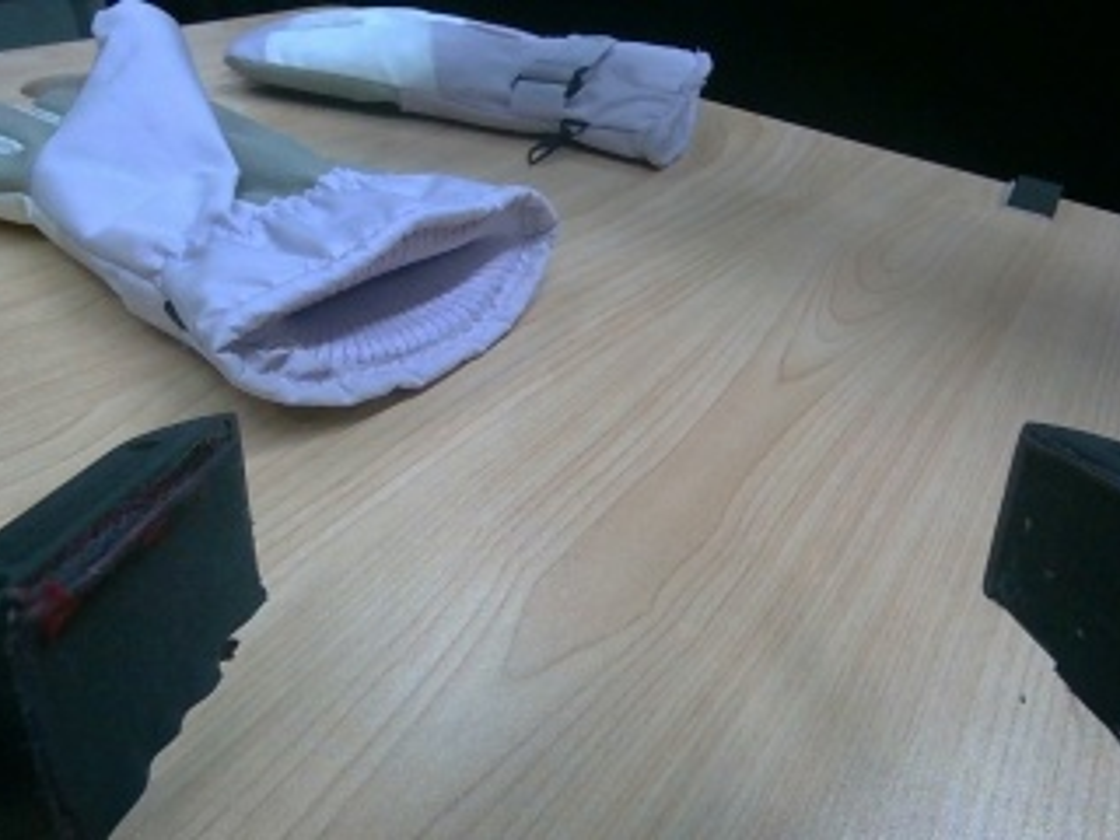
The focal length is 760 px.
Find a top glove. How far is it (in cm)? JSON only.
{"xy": [596, 92], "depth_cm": 34.9}
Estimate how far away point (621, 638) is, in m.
0.152
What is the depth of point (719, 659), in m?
0.150
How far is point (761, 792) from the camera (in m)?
0.130
